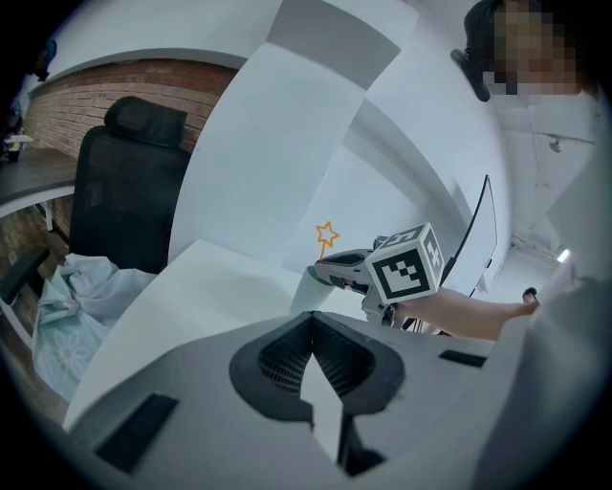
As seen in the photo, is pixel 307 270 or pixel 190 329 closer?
pixel 190 329

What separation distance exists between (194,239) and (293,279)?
0.36m

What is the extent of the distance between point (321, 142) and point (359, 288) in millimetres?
428

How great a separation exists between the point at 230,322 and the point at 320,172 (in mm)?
458

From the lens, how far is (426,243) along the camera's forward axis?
12.6 cm

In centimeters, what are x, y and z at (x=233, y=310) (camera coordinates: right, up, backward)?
(-14.7, -13.7, -25.6)

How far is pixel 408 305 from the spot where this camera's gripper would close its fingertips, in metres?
0.15

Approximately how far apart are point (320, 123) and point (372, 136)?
360 mm

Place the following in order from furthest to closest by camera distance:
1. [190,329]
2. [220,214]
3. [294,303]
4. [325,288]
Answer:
[220,214]
[294,303]
[325,288]
[190,329]

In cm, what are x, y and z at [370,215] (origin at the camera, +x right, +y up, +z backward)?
(33.2, 14.0, -71.0)

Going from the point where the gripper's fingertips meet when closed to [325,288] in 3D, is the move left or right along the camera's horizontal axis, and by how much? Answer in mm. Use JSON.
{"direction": "right", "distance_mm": 31}

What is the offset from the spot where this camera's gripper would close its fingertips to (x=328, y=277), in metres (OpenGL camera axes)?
(0.028, -0.005, -0.126)

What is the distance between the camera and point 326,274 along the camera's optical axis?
0.780 feet

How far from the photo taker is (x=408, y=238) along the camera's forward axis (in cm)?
13.9

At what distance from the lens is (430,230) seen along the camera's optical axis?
0.14 meters

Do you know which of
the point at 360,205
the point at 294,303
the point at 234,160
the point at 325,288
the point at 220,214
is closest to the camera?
the point at 325,288

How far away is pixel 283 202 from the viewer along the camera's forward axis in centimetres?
43.8

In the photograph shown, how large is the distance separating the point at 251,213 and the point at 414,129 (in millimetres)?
756

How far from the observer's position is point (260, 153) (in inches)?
14.74

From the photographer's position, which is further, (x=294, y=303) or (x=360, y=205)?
(x=360, y=205)

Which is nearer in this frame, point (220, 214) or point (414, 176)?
point (220, 214)

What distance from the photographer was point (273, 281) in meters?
0.41

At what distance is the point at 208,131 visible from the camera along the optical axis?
12.46 inches

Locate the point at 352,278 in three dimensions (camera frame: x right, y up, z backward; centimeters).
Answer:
(6.4, -5.0, -19.5)

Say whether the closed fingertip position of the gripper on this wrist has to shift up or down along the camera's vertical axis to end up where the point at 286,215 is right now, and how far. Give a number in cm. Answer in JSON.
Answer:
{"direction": "up", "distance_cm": 13.9}

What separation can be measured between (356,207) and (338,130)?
0.37m

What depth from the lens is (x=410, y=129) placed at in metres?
0.44
